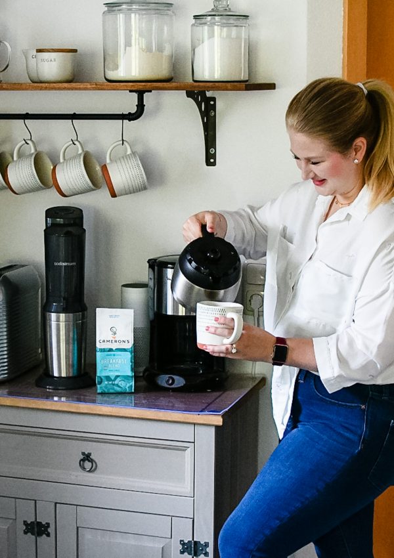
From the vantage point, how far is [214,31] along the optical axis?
2.23 meters

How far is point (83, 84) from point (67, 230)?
1.33 ft

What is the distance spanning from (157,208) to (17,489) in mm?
919

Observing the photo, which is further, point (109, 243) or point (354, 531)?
point (109, 243)

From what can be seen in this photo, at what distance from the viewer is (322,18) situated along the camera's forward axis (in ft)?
7.54

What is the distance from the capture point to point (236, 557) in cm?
175

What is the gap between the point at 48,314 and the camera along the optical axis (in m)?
2.33

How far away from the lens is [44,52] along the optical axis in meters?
2.31

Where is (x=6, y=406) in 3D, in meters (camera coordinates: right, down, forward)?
(-0.53, 0.35, 2.26)

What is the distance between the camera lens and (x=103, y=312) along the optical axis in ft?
7.40

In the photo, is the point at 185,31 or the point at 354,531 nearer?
the point at 354,531

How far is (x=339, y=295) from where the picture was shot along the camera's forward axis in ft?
5.90

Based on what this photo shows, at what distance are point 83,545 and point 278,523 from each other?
75 cm

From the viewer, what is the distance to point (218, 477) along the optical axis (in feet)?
7.01

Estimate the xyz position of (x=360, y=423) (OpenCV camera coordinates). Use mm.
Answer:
(352, 310, 1761)

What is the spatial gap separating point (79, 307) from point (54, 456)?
0.42 meters

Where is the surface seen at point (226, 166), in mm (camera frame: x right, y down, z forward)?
(87, -335, 2432)

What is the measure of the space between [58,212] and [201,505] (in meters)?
0.91

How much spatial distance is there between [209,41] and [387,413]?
1113 mm

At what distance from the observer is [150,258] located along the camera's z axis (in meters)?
2.46

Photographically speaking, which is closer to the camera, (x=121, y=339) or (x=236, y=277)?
(x=236, y=277)
